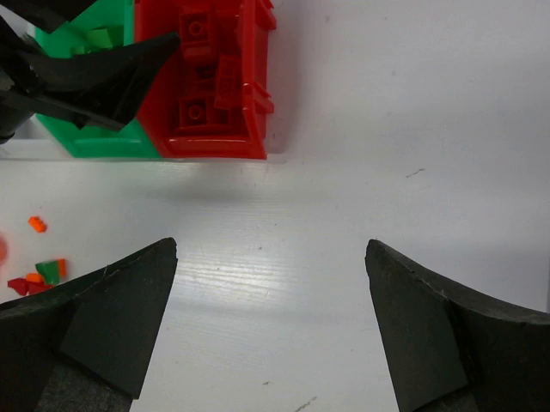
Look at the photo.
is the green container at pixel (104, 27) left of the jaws yes
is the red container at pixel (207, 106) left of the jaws yes
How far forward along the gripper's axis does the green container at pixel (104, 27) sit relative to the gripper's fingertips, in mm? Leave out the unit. 336
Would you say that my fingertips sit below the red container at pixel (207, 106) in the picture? yes
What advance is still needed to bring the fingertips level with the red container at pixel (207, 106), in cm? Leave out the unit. 21.4
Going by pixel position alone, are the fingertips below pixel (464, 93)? yes
